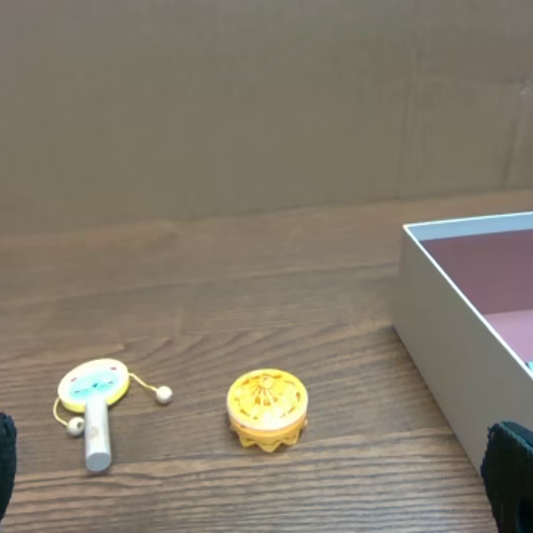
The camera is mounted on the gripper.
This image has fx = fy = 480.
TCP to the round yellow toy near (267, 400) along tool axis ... 7in
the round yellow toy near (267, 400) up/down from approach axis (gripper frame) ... down 5in
